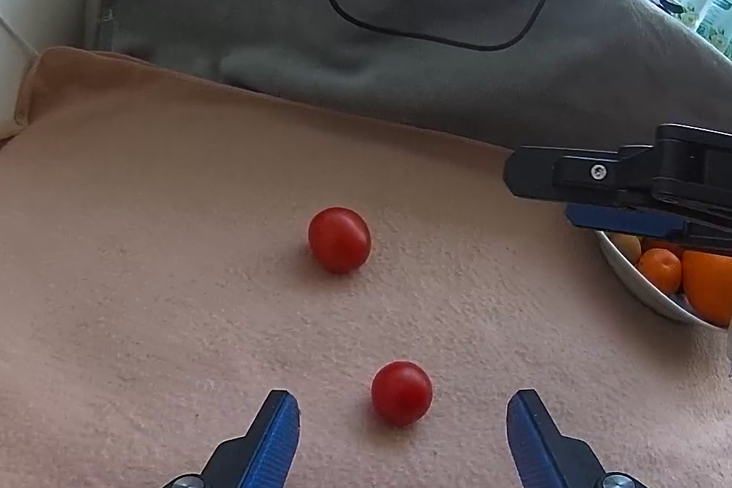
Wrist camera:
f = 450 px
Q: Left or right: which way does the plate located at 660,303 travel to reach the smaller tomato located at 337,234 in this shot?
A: left
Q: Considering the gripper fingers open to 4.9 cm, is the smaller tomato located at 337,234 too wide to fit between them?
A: No.
